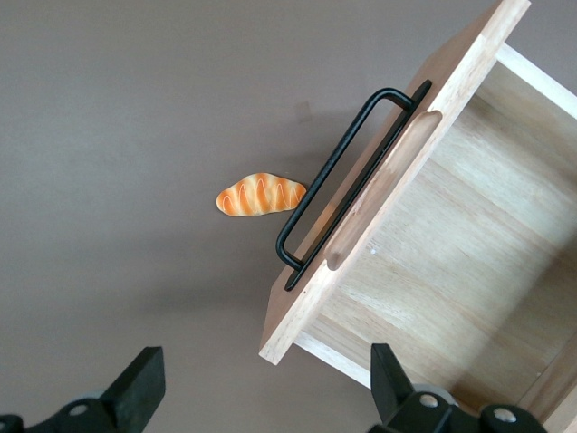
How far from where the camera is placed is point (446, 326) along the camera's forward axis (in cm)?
36.2

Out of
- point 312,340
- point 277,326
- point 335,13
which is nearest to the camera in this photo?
point 277,326

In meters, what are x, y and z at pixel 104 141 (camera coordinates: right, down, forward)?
(-0.279, -0.113, 0.534)

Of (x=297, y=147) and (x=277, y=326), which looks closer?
(x=277, y=326)

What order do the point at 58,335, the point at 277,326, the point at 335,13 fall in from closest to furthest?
the point at 277,326
the point at 335,13
the point at 58,335

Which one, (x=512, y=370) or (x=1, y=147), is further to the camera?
(x=1, y=147)

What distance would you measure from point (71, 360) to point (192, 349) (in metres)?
0.21

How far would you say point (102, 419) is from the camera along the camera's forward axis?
9.6 cm

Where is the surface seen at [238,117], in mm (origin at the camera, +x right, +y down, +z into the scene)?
(-74, -148, 528)

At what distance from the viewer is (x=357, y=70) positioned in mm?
518

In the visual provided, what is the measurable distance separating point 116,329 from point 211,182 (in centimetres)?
29.5

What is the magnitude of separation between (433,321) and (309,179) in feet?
0.89

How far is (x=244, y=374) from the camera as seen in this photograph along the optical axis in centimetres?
59.2

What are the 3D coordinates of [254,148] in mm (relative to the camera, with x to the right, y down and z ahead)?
(-52, -103, 534)

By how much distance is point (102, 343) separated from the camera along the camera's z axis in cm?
58.4

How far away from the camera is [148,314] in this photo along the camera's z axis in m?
0.58

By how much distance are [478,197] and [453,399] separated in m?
0.21

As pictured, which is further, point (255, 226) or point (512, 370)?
point (255, 226)

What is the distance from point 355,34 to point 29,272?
627 mm

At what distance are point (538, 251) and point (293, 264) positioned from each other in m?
0.25

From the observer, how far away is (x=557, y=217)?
1.124ft

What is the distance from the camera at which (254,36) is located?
1.678 ft

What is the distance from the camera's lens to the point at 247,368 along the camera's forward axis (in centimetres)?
59.0
